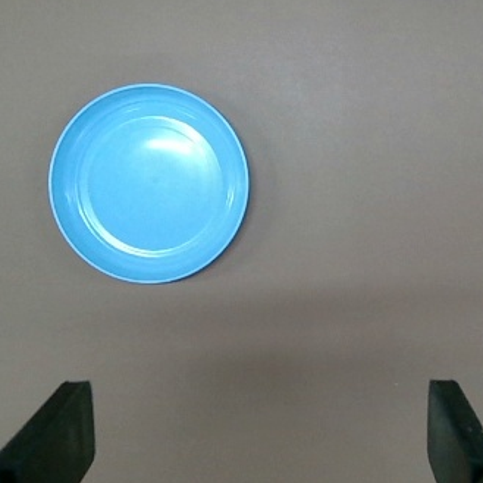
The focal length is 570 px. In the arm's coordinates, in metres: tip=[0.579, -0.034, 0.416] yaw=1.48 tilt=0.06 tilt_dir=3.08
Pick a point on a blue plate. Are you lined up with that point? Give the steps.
Blue plate: at (149, 172)
Spot straight below the gripper: (290, 225)
Gap right in the image ≈ -0.142 m
Gap up in the image ≈ 0.057 m
Image right, in the arm's axes = (cos(yaw), sin(yaw)) = (cos(1.48), sin(1.48)) = (0.091, 0.996)
Image up, in the arm's axes = (-sin(yaw), cos(yaw)) = (-0.996, 0.091)
Move = gap right × image right + gap up × image up = -0.142 × (0.091, 0.996) + 0.057 × (-0.996, 0.091) = (-0.070, -0.136) m
New position = tip + move = (0.579, -0.034) + (-0.070, -0.136) = (0.509, -0.170) m
Distance to move = √((-0.070)² + (-0.136)²) = 0.153 m
Lined up (within 0.02 m)? 0.153 ≥ 0.02, so no
